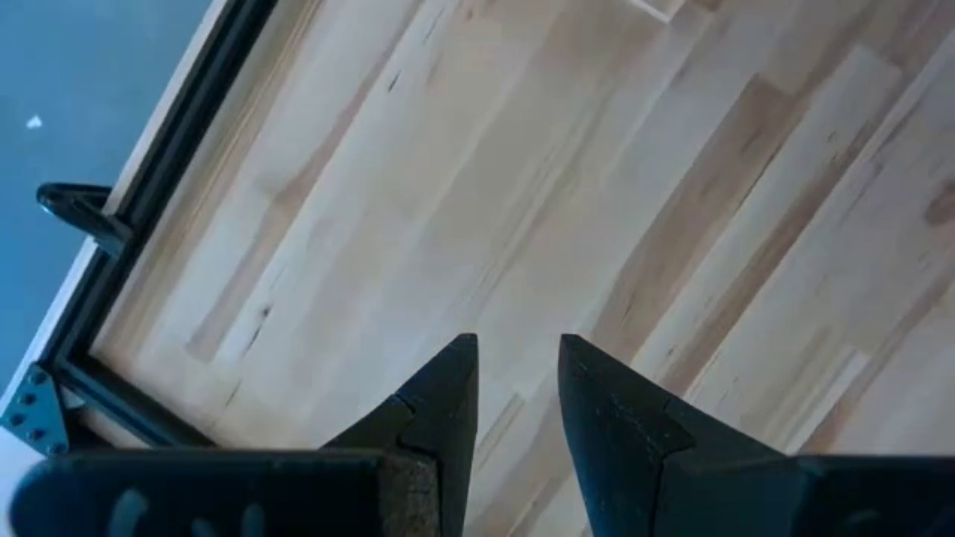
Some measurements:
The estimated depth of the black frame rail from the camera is 37.5 centimeters.
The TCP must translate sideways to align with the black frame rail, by 33.5 centimeters left.
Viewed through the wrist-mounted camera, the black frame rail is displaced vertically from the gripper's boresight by 15.4 centimeters down.
